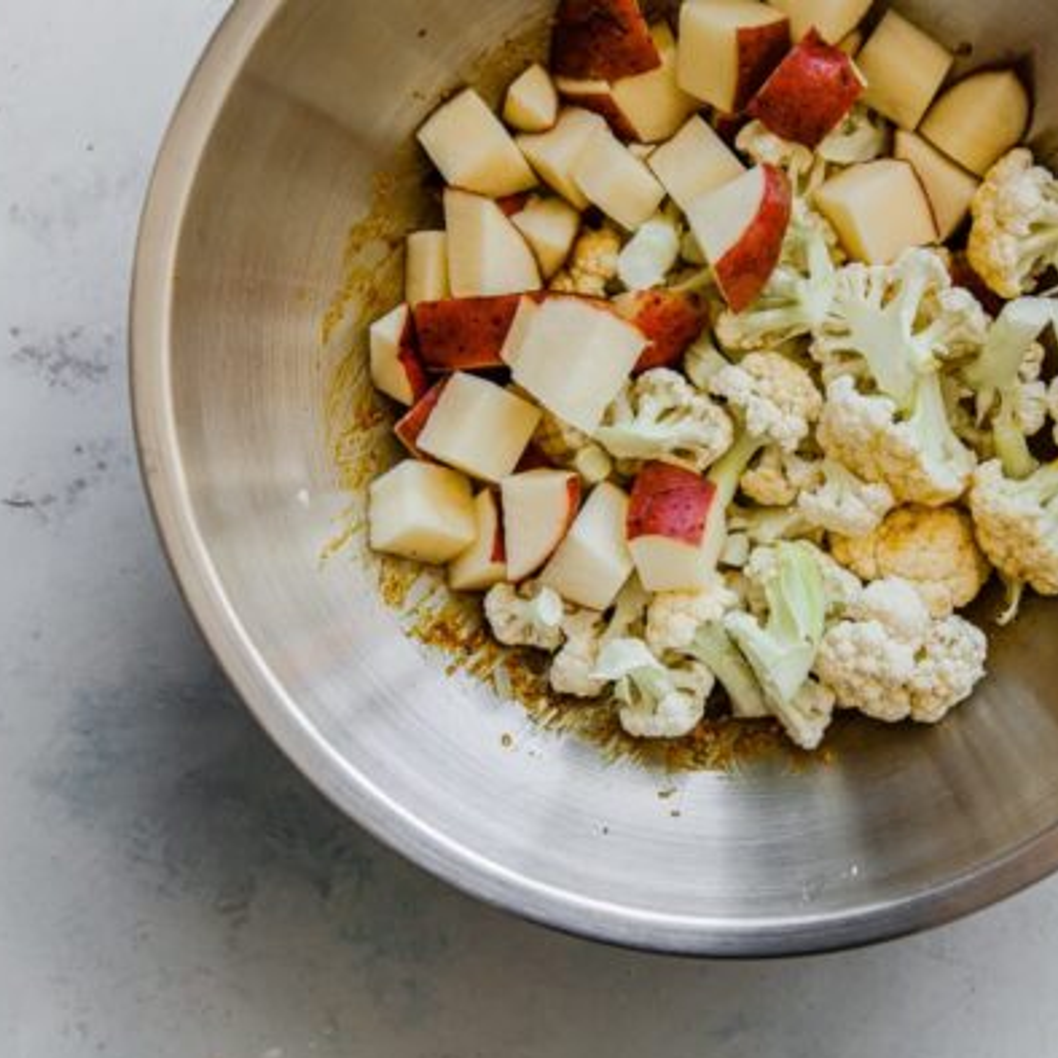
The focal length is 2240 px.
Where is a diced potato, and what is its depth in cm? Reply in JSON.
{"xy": [879, 210], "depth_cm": 57.9}
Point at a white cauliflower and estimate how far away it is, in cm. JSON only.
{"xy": [788, 643], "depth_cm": 56.9}
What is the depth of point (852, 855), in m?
0.568
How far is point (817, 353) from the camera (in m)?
0.580
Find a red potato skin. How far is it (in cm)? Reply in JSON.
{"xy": [758, 245], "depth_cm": 56.6}
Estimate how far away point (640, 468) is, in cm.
58.2
